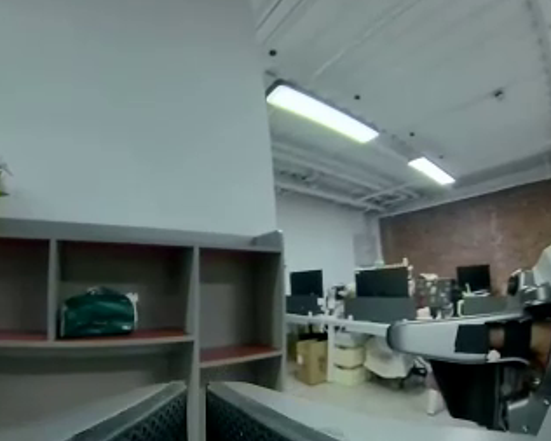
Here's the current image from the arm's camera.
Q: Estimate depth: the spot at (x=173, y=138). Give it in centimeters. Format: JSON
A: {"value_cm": 73.7}
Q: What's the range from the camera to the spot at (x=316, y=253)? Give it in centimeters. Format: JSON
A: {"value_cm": 453.9}
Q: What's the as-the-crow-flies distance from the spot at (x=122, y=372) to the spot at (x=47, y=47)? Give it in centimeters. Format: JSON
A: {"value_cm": 98.2}
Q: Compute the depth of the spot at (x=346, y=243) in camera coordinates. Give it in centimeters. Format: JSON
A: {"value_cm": 509.3}
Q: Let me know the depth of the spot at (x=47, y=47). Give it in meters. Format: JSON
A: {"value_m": 0.537}
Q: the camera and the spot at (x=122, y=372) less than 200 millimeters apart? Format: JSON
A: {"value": false}
